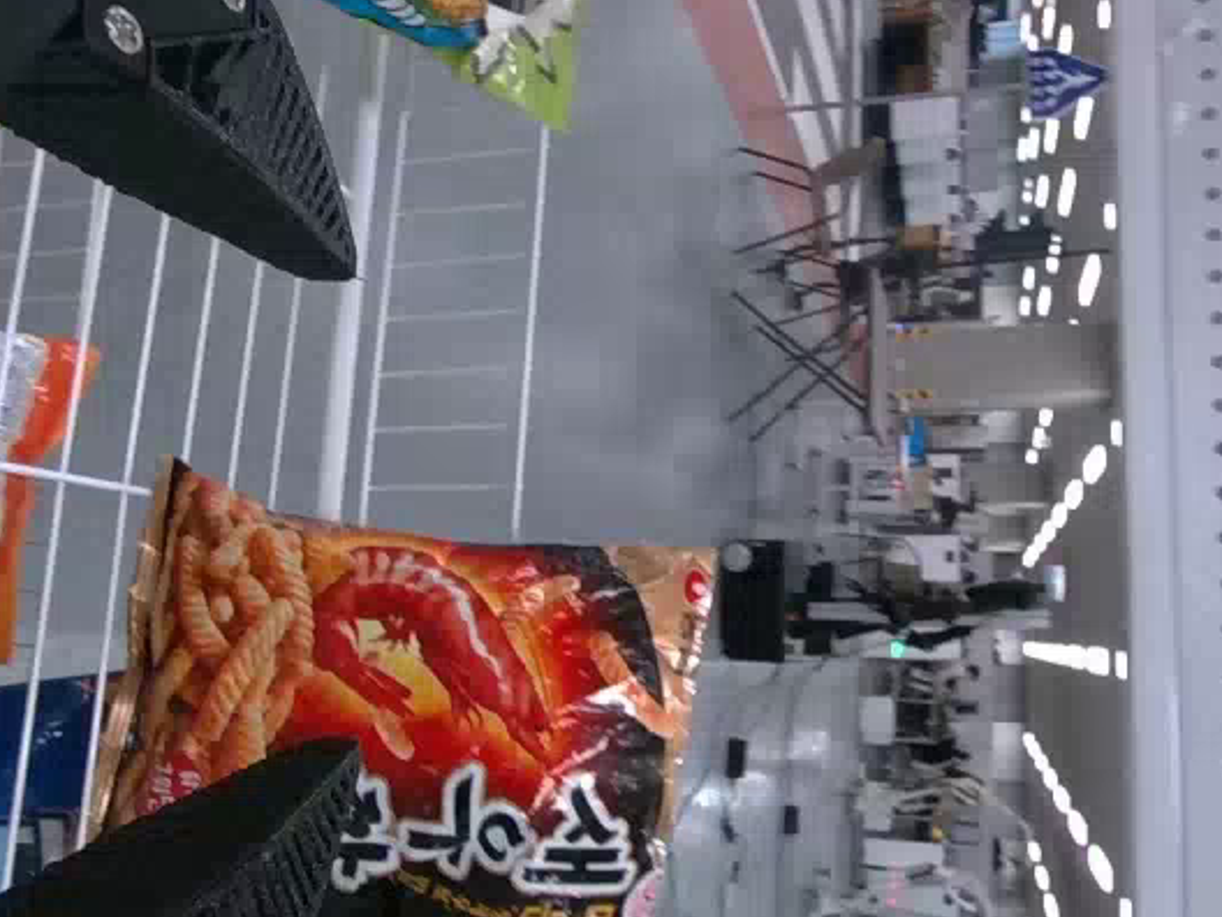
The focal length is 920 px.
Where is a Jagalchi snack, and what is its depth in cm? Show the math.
Pixel: (512, 684)
Endpoints: (126, 677), (671, 769)
Size in the image = √((671 − 126)² + (769 − 677)²) = 553 px
Actual size ≈ 19.6 cm
Depth = focal length × actual size ÷ size in the image = 920 × 19.6 ÷ 553 = 32.6 cm
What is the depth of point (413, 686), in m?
0.312
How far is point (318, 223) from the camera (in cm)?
13.7
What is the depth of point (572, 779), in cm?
32.0
